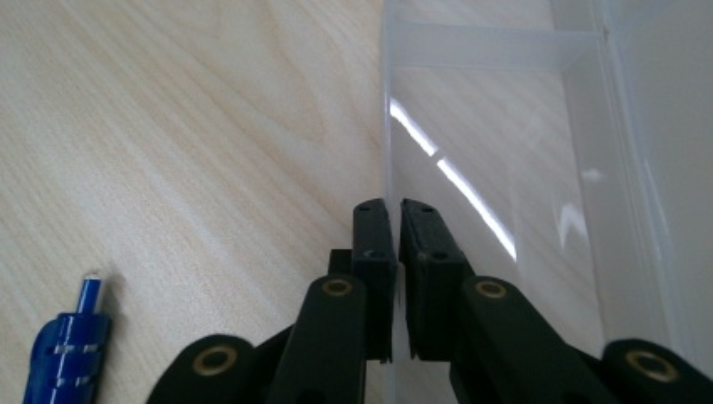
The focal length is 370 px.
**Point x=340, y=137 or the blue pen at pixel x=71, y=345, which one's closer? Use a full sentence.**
In the comparison between the blue pen at pixel x=71, y=345 and point x=340, y=137, the closer to the camera is the blue pen at pixel x=71, y=345.

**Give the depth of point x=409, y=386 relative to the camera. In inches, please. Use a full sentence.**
Point x=409, y=386 lies at roughly 3.4 in from the camera.

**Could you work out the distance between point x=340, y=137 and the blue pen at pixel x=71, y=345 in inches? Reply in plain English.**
Straight-line distance, point x=340, y=137 to the blue pen at pixel x=71, y=345: 3.8 in.

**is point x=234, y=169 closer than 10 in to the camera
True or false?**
True

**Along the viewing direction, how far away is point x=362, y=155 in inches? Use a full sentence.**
The distance from the camera to point x=362, y=155 comes out to 4.9 in.

